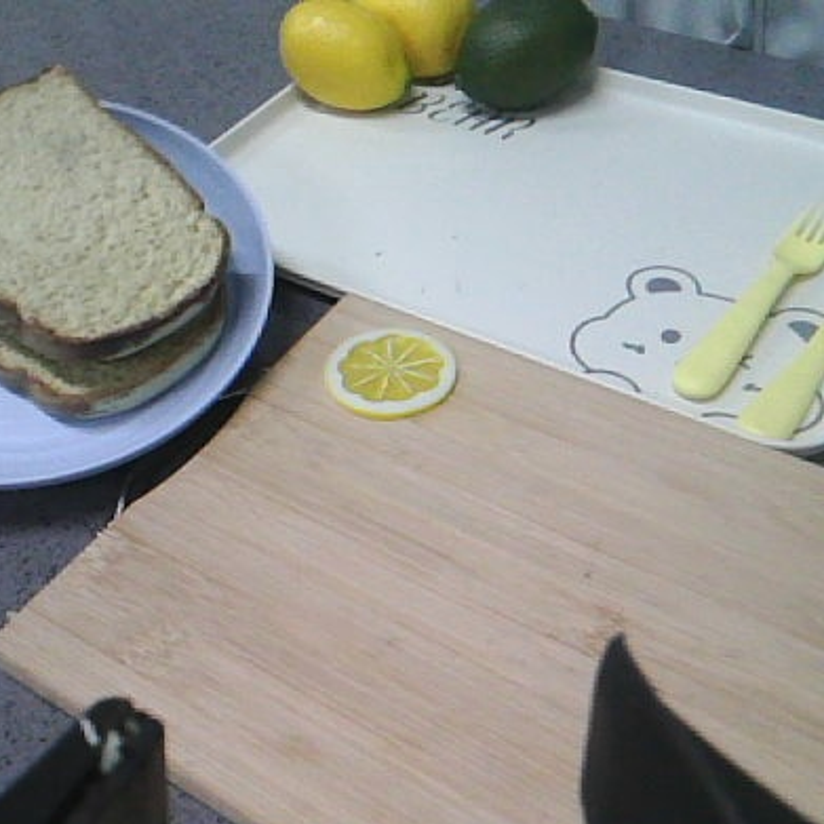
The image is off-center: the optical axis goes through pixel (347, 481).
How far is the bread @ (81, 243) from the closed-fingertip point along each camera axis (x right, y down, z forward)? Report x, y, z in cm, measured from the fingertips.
(-11.8, -13.4, 33.1)
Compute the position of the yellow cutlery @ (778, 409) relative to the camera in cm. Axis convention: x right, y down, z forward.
(18.5, -3.1, 44.9)
